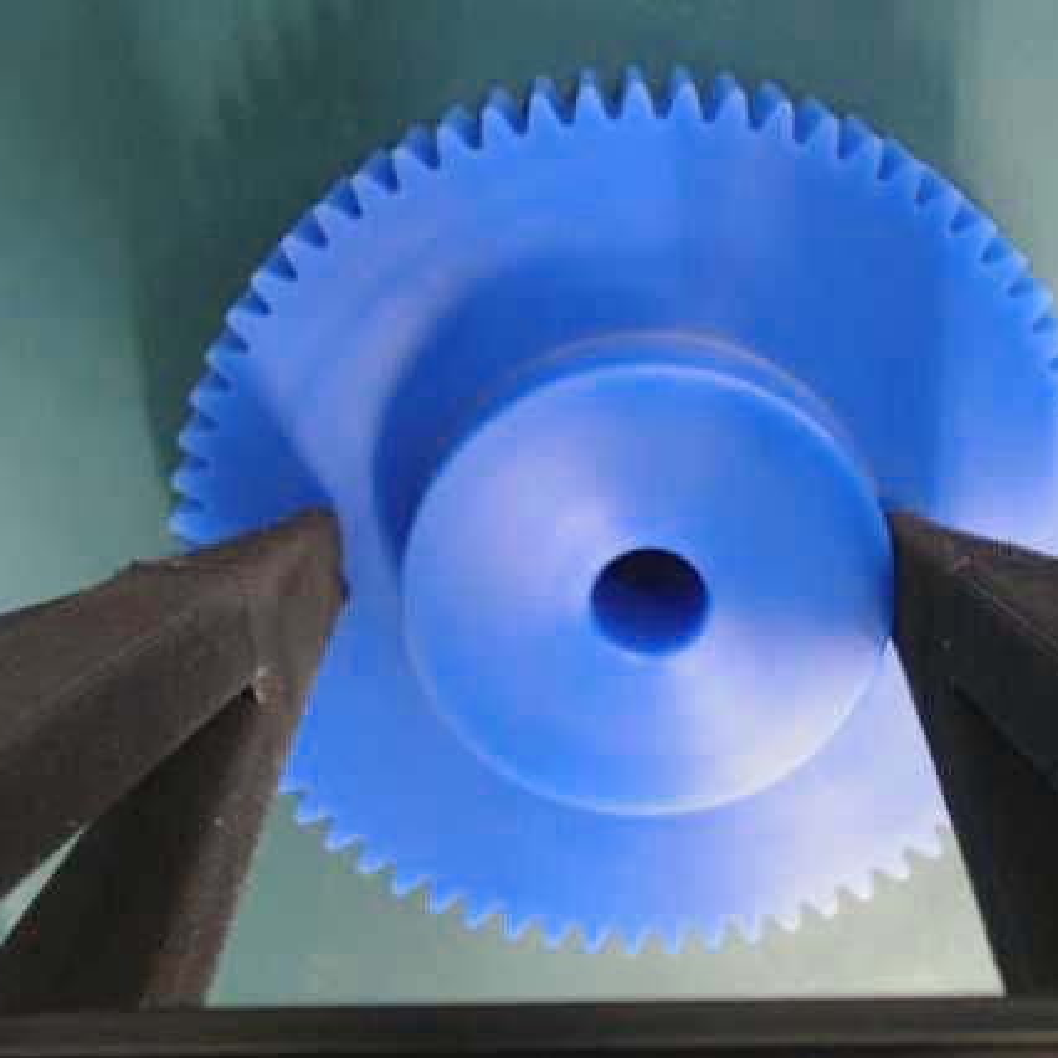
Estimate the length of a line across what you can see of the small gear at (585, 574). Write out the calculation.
True span ≈ 10.1 cm
Edges: (402, 893), (849, 116)
Apparent span = √((849 - 402)² + (893 - 116)²) = 896 px
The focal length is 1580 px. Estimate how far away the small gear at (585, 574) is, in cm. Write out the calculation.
Depth = focal length · true span / apparent span = 1580 · 10.1 / 896 = 17.8 cm
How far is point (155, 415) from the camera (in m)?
0.182
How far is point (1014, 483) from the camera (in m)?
0.169
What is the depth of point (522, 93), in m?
0.170
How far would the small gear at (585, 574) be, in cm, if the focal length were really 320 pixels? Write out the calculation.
Depth = focal length · true span / apparent span = 320 · 10.1 / 896 = 3.6 cm
